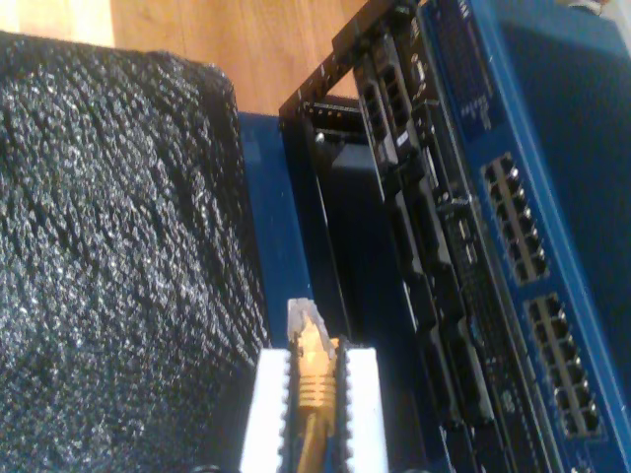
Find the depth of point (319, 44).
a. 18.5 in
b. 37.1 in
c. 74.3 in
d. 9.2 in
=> c. 74.3 in
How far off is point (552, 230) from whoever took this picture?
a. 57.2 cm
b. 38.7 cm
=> b. 38.7 cm
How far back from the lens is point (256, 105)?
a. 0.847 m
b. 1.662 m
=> b. 1.662 m
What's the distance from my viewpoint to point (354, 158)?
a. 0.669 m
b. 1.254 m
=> a. 0.669 m
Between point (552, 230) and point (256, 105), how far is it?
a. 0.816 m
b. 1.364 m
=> b. 1.364 m
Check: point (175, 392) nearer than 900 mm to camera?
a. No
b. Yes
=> b. Yes
